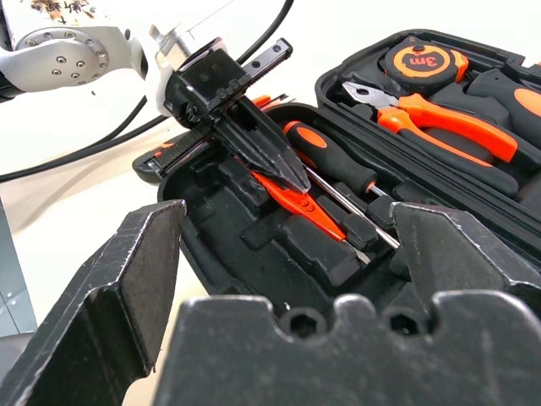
1. For a two-finger grasp, how wide is the orange-and-black handle @ (319,151)?
Around 0.022 m.
2. For this image, determine the depth of the orange-and-black handle @ (319,151).
Around 0.235 m.
3. Can you estimate how far the orange-and-black screwdriver @ (297,203) is from the black-and-orange screwdriver handle @ (395,118)?
Around 0.095 m.
4. Between the orange-and-black handle @ (319,151) and the tape measure @ (423,67), how far is it?
Around 0.124 m.
5. Tell me how far into the scene the orange-and-black screwdriver @ (297,203) sits, measured from the camera.
Around 0.213 m.
